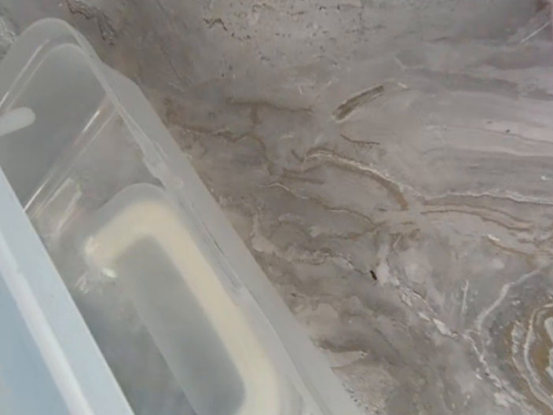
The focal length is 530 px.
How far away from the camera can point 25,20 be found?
0.337m

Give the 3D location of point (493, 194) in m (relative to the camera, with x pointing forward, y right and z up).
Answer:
(0.208, 0.084, 0.004)

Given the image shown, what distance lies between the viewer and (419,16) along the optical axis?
0.230m

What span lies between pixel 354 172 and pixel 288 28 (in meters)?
0.073

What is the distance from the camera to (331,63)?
244mm

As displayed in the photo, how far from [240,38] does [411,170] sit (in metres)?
0.106

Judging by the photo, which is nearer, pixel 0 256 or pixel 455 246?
pixel 0 256

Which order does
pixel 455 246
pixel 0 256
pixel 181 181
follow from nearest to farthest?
pixel 0 256 < pixel 455 246 < pixel 181 181

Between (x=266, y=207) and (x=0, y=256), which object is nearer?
(x=0, y=256)

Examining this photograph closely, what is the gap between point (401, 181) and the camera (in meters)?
0.224

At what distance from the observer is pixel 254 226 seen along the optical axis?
0.252 metres

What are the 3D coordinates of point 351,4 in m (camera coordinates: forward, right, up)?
(0.243, 0.033, 0.083)

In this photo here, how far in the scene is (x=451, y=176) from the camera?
216 mm

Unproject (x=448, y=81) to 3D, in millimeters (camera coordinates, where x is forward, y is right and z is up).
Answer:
(221, 70, 47)

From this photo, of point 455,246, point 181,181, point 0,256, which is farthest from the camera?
point 181,181

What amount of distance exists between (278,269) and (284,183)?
3.7 centimetres

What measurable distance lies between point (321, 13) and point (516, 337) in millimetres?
154

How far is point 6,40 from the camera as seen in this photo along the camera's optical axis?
344 millimetres

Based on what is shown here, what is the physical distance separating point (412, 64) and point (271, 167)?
0.074 m

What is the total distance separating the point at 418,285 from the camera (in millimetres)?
216

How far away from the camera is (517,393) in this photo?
19.5cm
